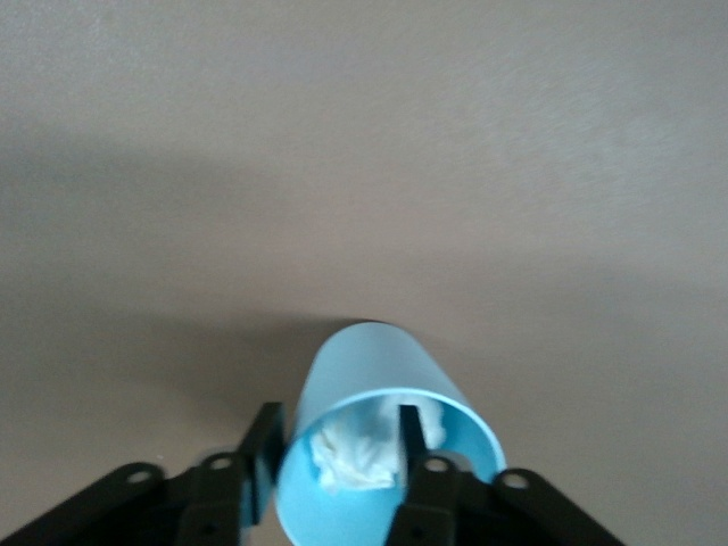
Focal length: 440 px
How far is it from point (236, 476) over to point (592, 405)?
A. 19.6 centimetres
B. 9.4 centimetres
A
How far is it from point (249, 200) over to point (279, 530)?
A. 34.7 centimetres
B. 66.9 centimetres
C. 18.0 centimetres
C
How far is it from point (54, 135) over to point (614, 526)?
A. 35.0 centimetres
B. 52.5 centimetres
A
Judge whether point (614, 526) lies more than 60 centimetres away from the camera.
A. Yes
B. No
B
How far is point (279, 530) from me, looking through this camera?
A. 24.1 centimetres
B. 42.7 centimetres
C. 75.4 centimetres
A
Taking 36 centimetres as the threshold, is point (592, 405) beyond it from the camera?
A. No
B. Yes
A
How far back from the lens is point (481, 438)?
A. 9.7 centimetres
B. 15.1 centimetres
B
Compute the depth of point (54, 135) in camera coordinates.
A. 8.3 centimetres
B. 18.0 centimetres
B
